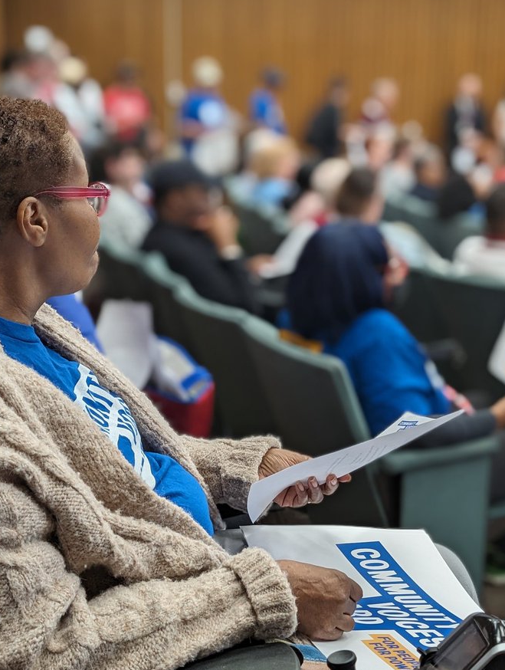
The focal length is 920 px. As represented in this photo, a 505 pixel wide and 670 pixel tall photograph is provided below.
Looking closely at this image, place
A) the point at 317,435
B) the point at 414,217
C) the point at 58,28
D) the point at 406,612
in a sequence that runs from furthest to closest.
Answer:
the point at 58,28 > the point at 414,217 > the point at 317,435 > the point at 406,612

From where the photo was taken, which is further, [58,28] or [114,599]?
[58,28]

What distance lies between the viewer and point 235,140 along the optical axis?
1057cm

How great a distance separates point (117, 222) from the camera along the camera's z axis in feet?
14.6

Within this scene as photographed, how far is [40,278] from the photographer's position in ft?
3.77

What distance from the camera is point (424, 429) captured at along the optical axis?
112 cm

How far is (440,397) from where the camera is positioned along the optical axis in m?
2.22

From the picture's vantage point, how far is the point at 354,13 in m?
13.6

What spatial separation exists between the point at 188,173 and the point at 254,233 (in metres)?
2.29

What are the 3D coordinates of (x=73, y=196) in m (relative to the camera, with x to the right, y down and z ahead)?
(-0.22, -0.17, 1.12)

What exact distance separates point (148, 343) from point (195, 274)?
52.1 inches

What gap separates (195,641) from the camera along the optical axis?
104 cm

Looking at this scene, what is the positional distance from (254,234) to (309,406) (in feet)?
12.5

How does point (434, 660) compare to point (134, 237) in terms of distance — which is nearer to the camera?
point (434, 660)

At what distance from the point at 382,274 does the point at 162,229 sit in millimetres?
1475

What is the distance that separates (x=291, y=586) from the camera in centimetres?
116

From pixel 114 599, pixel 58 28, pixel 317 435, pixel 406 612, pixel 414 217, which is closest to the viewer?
pixel 114 599

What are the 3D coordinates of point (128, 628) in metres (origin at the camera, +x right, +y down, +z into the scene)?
(-0.14, 0.32, 1.01)

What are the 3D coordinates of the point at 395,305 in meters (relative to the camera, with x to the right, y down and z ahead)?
(0.54, -0.11, 3.53)

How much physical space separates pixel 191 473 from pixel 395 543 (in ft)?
1.06

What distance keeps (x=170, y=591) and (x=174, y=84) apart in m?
12.9

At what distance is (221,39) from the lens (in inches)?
519

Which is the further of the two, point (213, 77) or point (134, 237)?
point (213, 77)
